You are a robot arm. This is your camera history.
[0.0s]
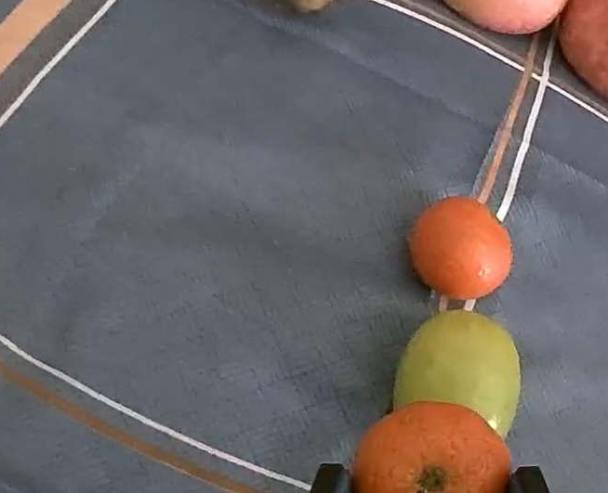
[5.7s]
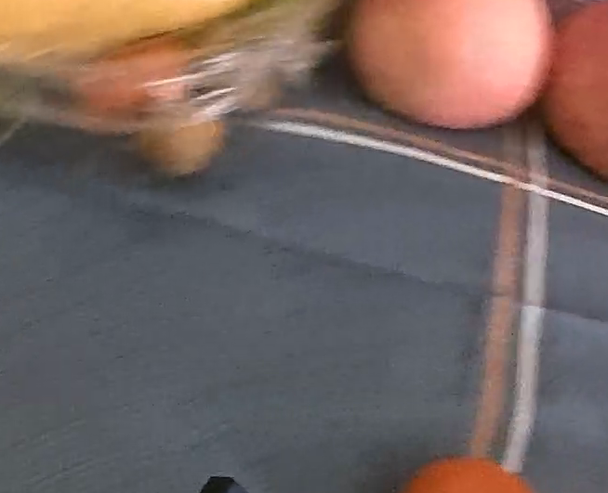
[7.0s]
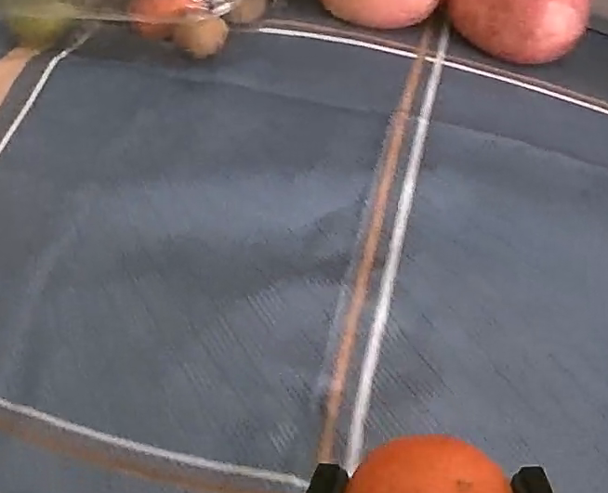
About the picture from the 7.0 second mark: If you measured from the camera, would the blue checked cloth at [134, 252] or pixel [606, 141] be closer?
Closer: the blue checked cloth at [134, 252]

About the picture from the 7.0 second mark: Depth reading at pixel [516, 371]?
19.8 cm from the camera.

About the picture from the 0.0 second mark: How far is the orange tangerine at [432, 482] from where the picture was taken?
Its depth is about 11.1 cm.

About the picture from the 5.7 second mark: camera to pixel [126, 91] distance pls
Roughly 16.5 cm from the viewpoint.

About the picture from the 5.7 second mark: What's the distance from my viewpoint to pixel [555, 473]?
13.6 cm, roughly.

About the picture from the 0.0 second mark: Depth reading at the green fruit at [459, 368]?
Depth: 15.7 cm.

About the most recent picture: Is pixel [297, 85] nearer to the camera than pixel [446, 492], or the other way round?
Pixel [446, 492].

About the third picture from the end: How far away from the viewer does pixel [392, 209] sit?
That's 21.5 cm.

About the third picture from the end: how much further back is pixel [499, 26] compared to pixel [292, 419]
Around 9.3 cm, I think.

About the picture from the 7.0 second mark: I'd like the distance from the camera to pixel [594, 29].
I'd estimate 32.6 cm.

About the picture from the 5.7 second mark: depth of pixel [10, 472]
13.3 cm from the camera.

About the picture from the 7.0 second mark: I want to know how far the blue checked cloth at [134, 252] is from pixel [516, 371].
That's roughly 15.6 cm.

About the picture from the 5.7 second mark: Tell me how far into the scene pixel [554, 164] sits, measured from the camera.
That's 20.3 cm.

